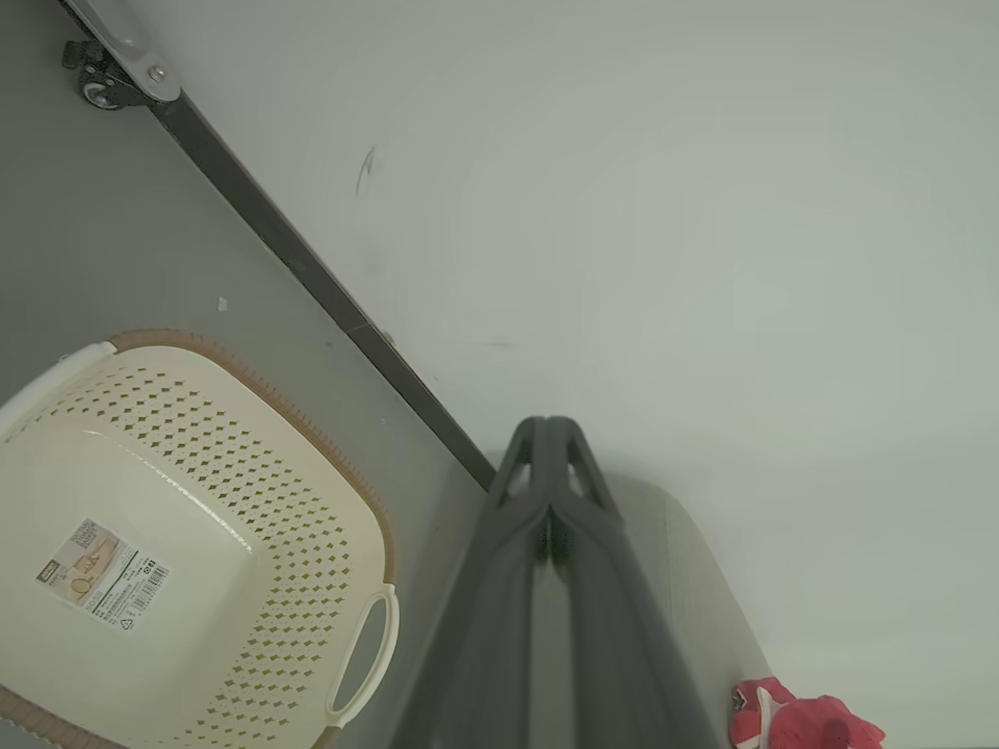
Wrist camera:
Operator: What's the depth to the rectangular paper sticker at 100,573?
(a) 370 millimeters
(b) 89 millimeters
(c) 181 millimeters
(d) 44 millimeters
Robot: (a)
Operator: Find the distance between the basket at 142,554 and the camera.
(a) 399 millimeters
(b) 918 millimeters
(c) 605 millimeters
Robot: (a)
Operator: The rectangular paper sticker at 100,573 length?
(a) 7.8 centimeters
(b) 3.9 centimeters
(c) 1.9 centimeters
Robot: (a)
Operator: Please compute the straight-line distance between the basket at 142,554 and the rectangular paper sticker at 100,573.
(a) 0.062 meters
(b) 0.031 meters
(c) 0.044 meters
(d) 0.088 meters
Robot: (b)
